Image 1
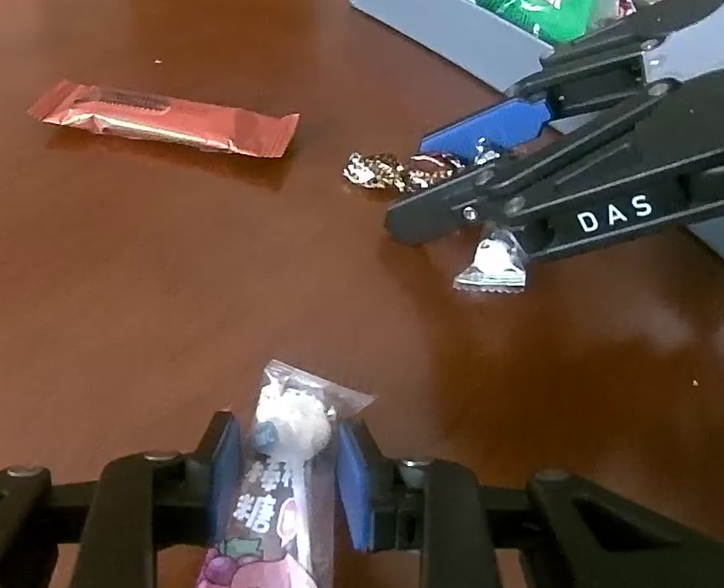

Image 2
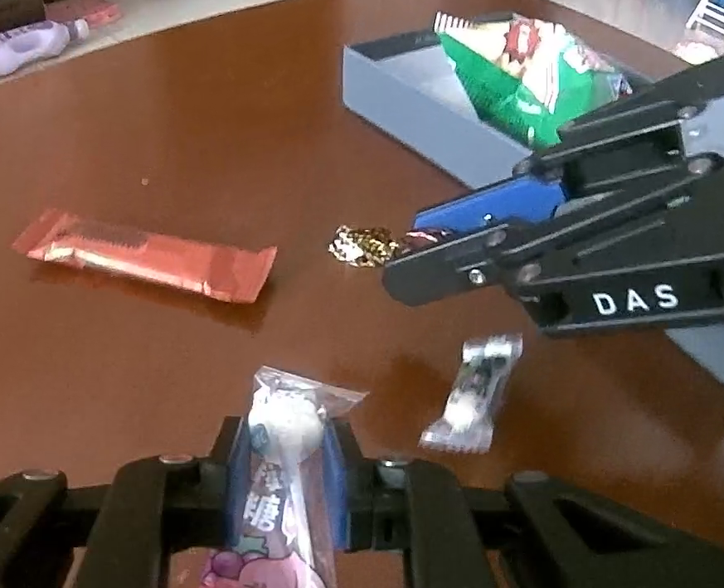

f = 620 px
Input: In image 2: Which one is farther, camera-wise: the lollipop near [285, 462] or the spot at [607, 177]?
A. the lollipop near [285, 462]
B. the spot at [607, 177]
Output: B. the spot at [607, 177]
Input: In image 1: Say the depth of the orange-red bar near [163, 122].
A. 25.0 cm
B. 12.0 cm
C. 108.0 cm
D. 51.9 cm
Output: A. 25.0 cm
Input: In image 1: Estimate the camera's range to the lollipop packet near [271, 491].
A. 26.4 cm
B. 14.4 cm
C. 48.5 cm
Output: B. 14.4 cm
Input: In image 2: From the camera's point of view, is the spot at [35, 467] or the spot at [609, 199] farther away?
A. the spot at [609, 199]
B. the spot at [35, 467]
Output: B. the spot at [35, 467]
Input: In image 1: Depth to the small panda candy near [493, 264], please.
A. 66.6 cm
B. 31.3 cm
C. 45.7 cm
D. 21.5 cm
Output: D. 21.5 cm
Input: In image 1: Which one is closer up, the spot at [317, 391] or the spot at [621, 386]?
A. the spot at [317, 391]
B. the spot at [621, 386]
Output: A. the spot at [317, 391]
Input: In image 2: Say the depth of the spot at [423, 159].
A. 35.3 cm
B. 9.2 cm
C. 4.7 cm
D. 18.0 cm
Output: A. 35.3 cm
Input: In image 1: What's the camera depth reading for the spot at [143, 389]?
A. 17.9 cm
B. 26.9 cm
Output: A. 17.9 cm
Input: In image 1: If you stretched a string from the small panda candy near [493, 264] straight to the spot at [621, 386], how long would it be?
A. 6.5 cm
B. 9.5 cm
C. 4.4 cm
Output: A. 6.5 cm
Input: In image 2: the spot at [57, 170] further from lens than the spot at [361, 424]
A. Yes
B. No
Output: A. Yes
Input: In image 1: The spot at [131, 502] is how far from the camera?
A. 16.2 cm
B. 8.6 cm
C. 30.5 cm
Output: B. 8.6 cm
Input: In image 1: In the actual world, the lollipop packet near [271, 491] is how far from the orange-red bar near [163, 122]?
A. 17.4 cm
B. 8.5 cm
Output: A. 17.4 cm
